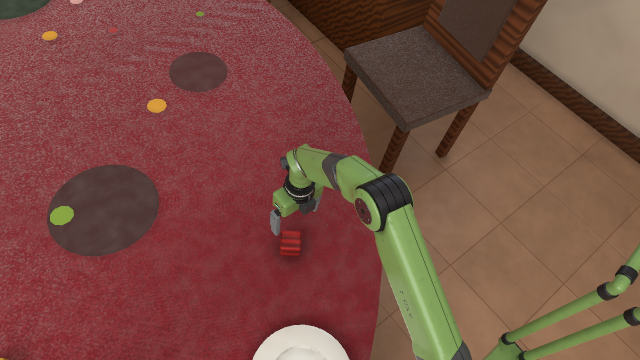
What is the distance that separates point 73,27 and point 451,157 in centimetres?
179.7

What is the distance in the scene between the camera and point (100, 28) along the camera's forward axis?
141.4 centimetres

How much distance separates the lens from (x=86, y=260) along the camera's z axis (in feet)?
3.28

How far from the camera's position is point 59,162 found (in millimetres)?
1130

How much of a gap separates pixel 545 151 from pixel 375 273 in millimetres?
1798

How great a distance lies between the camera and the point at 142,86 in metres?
1.30

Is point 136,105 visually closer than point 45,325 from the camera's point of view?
No

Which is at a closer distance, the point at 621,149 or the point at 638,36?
the point at 638,36

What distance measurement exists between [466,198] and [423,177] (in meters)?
0.24

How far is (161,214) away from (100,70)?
1.811 feet

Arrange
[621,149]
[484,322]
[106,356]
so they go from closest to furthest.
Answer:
[106,356] < [484,322] < [621,149]

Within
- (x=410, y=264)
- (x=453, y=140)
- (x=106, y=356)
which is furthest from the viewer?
(x=453, y=140)

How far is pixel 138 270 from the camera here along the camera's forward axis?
3.287 feet

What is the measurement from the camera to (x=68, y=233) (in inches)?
40.41

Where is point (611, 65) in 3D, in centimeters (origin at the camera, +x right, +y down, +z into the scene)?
(160.0, -62.9, 236.8)

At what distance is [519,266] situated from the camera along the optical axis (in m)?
2.01

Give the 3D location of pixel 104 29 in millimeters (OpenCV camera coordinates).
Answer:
(-706, -493, 1414)

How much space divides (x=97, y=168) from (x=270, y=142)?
462mm

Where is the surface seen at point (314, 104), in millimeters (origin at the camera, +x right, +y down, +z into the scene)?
(-17, -236, 1347)

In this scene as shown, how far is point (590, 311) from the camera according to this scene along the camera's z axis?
6.321 ft

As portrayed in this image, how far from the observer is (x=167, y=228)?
1.07 meters

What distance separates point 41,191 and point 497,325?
174.5 cm
